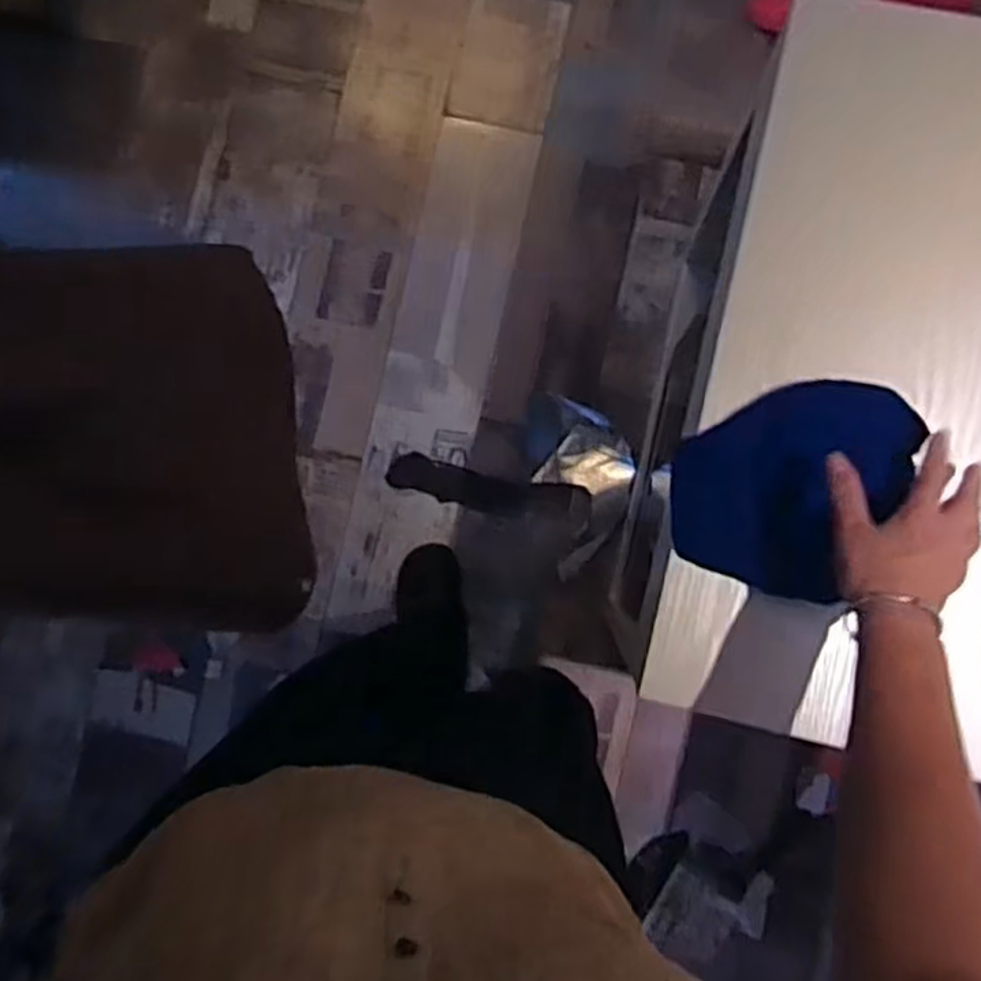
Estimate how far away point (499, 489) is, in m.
1.391
